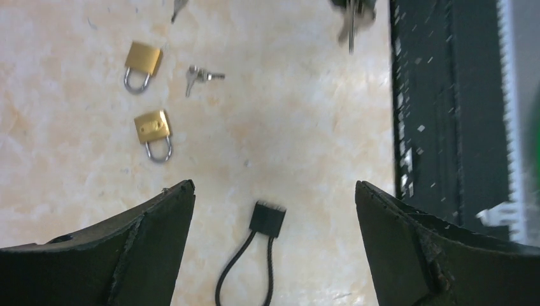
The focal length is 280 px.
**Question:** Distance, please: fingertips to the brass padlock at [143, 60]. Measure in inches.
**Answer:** Around 10.2 inches to the brass padlock at [143, 60].

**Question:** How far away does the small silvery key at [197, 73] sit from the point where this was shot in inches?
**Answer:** 12.8 inches or so.

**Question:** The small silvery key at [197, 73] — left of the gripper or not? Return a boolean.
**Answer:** True

